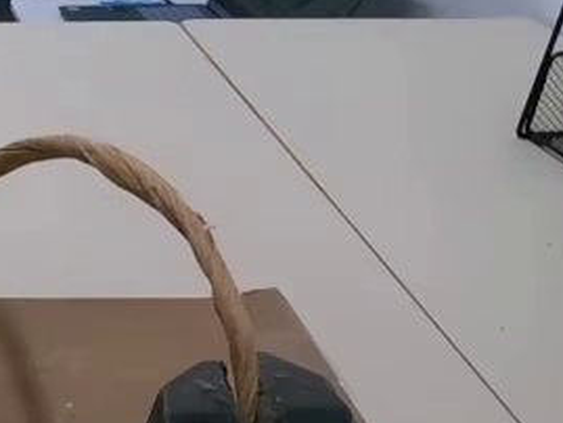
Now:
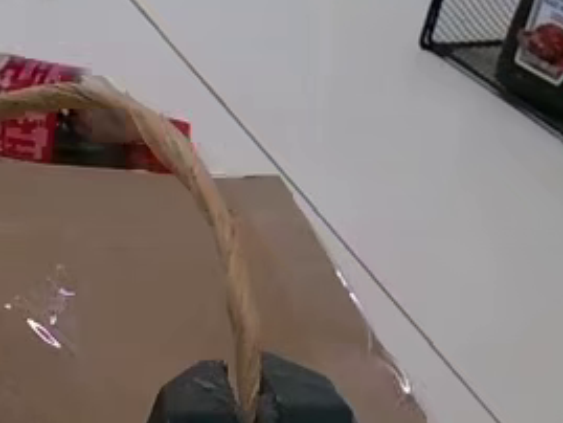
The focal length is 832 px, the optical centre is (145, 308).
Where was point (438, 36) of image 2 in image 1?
[536, 125]
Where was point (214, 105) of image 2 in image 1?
[314, 192]
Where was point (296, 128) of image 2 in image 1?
[395, 217]
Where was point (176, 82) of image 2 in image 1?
[277, 168]
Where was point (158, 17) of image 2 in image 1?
[258, 103]
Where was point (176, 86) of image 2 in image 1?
[277, 173]
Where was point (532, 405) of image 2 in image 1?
out of view
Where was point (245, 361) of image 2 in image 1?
on the gripper
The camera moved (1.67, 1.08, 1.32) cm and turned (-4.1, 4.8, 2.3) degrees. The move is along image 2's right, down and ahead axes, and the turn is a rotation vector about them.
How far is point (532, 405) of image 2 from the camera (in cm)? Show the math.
In image 1: out of view, so can't triangulate
Depth by eye ≈ 32.6 cm
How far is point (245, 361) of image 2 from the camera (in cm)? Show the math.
In image 1: it moves with the camera, so can't triangulate
Depth by eye ≈ 9.3 cm
